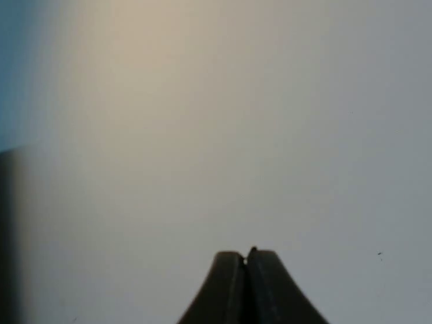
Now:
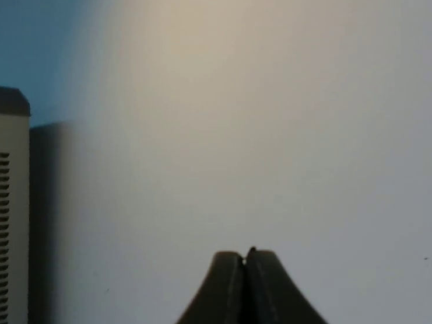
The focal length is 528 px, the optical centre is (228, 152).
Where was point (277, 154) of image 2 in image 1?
[234, 166]
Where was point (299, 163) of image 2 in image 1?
[255, 173]
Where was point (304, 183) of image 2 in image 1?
[262, 193]
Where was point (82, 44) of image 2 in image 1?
[29, 70]
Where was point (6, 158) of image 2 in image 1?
out of view
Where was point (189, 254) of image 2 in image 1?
[155, 273]
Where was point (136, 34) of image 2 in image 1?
[83, 56]
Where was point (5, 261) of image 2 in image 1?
out of view
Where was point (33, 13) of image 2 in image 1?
out of view
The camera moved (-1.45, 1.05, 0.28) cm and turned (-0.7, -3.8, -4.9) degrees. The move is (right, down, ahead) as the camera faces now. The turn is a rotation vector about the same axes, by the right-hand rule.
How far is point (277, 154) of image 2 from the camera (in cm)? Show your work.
Match in image 1: (234, 166)
Lens distortion: small
With the camera's turn undone = (234, 166) rotated by (0.7, 3.8, 4.9) degrees = (268, 162)
Shift in x = 268 − 277 = -9 px, too small to triangulate
Estimated depth ≈ 79.2 cm
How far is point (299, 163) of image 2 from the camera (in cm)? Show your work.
Match in image 1: (255, 173)
Lens distortion: small
With the camera's turn undone = (255, 173) rotated by (0.7, 3.8, 4.9) degrees = (289, 170)
Shift in x = 289 − 299 = -10 px
Pixels from centre = 289 − 228 = 61 px
Depth = (focal length × move right − pixels from centre × move ahead) / shift = (528 × (-1.45) − 61 × 0.28) / (-10) = (-765.6 − 17.08) / (-10) = -782.68 / (-10) = 78.3 cm
